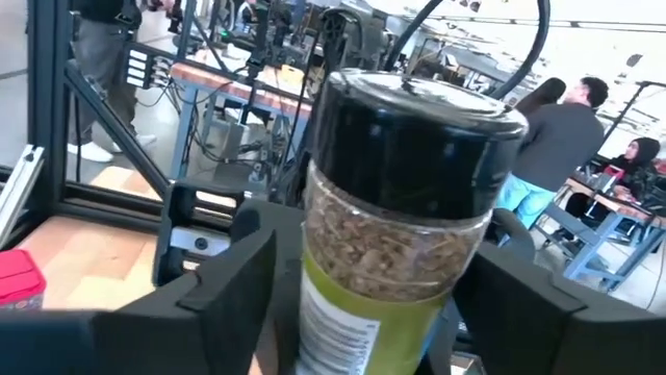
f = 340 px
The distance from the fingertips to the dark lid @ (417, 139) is 5.5 cm.
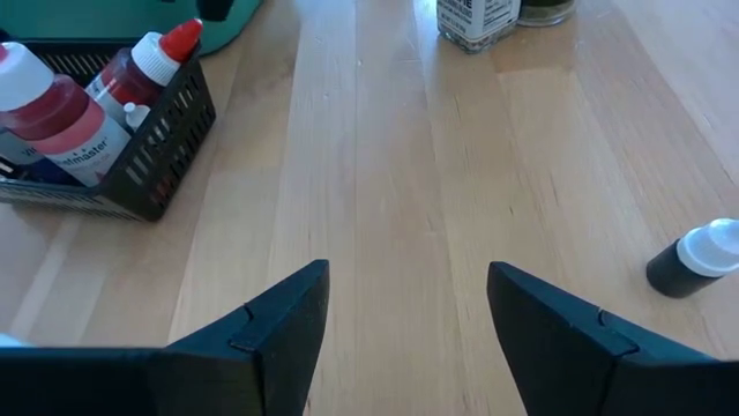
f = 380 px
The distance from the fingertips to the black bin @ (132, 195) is 16.4 cm.
